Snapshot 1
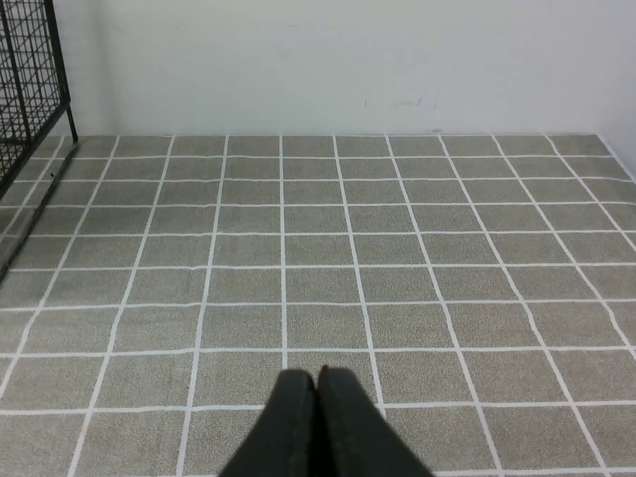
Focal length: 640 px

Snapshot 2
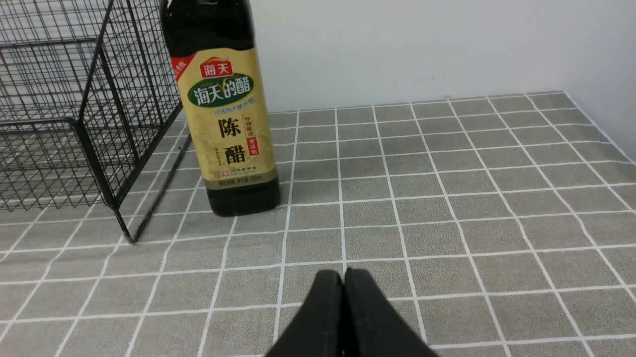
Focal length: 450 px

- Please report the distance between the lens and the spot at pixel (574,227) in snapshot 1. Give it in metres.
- about 0.469 m
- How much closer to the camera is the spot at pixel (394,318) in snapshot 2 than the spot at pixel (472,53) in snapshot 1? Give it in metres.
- 0.467 m
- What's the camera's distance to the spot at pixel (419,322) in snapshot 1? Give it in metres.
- about 0.381 m
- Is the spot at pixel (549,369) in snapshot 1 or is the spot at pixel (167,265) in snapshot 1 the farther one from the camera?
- the spot at pixel (167,265) in snapshot 1
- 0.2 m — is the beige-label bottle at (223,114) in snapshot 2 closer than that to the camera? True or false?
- false
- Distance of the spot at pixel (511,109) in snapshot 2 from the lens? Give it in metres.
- about 0.541 m
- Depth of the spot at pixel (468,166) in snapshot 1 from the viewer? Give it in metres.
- about 0.545 m
